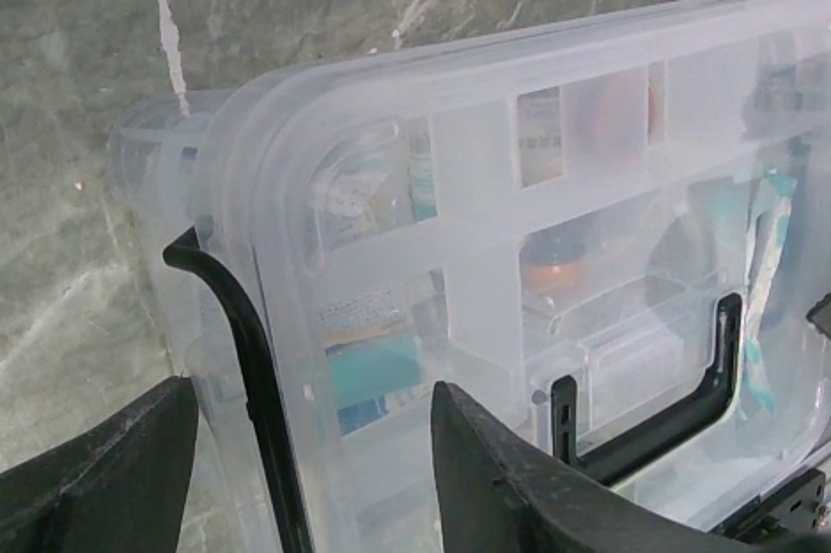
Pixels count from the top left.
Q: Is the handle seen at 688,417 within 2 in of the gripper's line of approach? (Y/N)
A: N
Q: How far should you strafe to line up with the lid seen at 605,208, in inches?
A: 2.4 in to the right
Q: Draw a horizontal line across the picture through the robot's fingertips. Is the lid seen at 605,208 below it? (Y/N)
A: N
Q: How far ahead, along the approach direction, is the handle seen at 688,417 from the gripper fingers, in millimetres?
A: approximately 26 mm
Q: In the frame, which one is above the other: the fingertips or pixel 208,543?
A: the fingertips
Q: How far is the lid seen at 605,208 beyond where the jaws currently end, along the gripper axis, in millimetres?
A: approximately 44 mm
